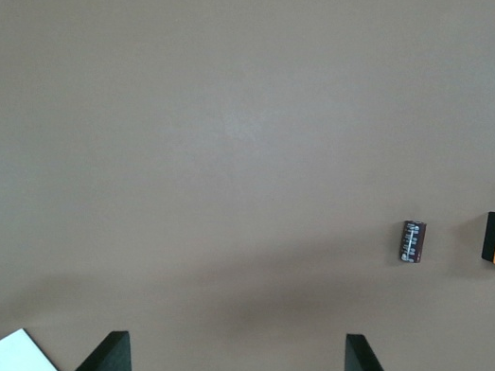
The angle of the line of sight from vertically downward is 4 degrees.
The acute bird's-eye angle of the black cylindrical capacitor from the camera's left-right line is 83 degrees.
